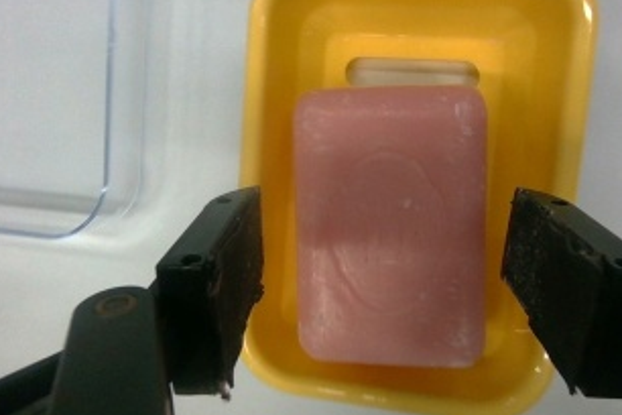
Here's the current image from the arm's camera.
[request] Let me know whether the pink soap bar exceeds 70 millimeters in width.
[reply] nope
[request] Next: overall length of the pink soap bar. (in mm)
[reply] 75 millimeters
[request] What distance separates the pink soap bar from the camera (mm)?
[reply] 116 millimeters
